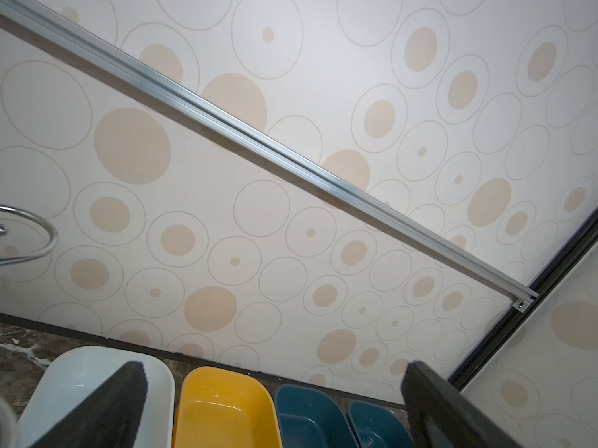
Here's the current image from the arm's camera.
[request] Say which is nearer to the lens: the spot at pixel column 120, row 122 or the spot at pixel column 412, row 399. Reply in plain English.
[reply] Depth-wise, of the spot at pixel column 120, row 122 and the spot at pixel column 412, row 399, the nearer is the spot at pixel column 412, row 399.
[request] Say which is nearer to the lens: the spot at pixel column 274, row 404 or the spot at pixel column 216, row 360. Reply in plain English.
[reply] Depth-wise, of the spot at pixel column 274, row 404 and the spot at pixel column 216, row 360, the nearer is the spot at pixel column 274, row 404.
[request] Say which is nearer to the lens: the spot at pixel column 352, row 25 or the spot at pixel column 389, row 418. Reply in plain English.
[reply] Depth-wise, of the spot at pixel column 352, row 25 and the spot at pixel column 389, row 418, the nearer is the spot at pixel column 352, row 25.
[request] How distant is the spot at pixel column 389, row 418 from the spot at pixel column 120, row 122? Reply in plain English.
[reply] Straight-line distance, the spot at pixel column 120, row 122 to the spot at pixel column 389, row 418: 0.746 m.
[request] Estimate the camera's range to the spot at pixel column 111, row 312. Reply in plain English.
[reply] The distance between the lens and the spot at pixel column 111, row 312 is 0.460 m.
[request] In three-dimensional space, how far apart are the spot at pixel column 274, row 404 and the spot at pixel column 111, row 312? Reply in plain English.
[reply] The straight-line distance between the spot at pixel column 274, row 404 and the spot at pixel column 111, row 312 is 0.334 m.
